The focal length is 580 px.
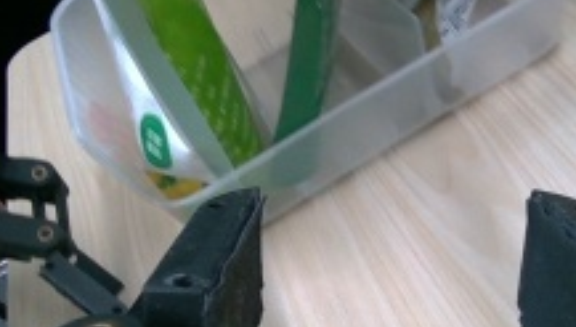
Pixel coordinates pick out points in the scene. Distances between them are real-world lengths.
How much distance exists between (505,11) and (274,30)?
0.162m

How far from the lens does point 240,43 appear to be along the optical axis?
37.0 centimetres

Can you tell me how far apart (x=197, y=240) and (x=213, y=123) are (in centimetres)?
16.3

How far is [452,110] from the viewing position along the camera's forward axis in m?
0.294

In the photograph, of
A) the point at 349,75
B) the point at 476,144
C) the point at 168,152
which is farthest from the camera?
the point at 349,75

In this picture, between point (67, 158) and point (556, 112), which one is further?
point (67, 158)

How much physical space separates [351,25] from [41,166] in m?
0.192

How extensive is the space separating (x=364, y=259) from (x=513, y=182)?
7.6 centimetres

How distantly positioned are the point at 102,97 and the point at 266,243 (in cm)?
11.5

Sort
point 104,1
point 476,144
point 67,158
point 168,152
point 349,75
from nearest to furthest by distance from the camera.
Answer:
point 104,1
point 168,152
point 476,144
point 349,75
point 67,158

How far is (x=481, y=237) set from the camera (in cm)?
24.4

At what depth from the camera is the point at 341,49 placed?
0.353m

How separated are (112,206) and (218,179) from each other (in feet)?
0.411

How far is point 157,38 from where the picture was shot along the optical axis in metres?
0.217

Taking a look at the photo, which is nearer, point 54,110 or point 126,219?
point 126,219

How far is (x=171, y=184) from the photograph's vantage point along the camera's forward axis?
0.269 metres

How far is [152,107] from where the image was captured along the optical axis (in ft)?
0.820

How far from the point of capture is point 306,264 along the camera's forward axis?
272 mm

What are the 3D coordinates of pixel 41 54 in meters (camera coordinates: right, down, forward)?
(-0.206, -0.091, 0.506)

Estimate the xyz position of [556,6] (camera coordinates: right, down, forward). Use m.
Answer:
(0.125, -0.073, 0.262)

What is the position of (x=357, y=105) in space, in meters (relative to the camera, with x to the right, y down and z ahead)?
(0.030, -0.025, 0.251)

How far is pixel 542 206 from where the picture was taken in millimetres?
96

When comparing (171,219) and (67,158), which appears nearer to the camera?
(171,219)
